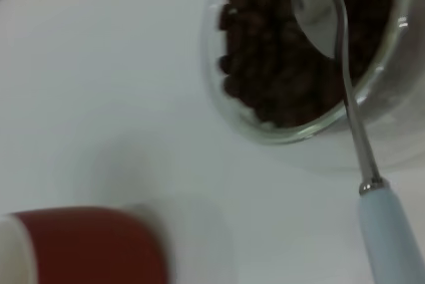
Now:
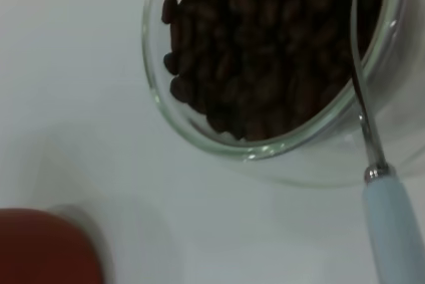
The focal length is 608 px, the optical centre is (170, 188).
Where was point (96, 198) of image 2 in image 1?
[160, 198]
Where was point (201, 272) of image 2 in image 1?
[253, 260]
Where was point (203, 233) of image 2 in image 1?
[254, 224]
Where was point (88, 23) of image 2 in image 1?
[153, 43]
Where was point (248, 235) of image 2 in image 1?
[294, 223]
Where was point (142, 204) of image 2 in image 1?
[200, 201]
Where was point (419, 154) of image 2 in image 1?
out of view
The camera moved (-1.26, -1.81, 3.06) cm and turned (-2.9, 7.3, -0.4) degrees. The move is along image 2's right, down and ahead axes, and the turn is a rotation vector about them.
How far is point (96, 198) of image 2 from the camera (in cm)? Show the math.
In image 1: (160, 198)
Lens distortion: small
With the camera's turn undone = (160, 198) rotated by (2.9, -7.3, 0.4) degrees = (82, 167)
Shift in y = 167 - 198 = -31 px
Pixels from centre = 167 - 188 = -21 px
Depth = (focal length × move down - pixels from centre × move ahead) / shift = (608 × (-1.81) - (-21) × 3.06) / (-31) = (-1100.48 - (-64.26)) / (-31) = -1036.22 / (-31) = 33.4 cm
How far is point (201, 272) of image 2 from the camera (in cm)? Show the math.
In image 1: (253, 260)
Lens distortion: small
With the camera's turn undone = (253, 260) rotated by (2.9, -7.3, 0.4) degrees = (174, 229)
Shift in y = 229 - 272 = -43 px
Pixels from centre = 229 - 188 = 41 px
Depth = (focal length × move down - pixels from centre × move ahead) / shift = (608 × (-1.81) - 41 × 3.06) / (-43) = (-1100.48 - 125.46) / (-43) = -1225.94 / (-43) = 28.5 cm
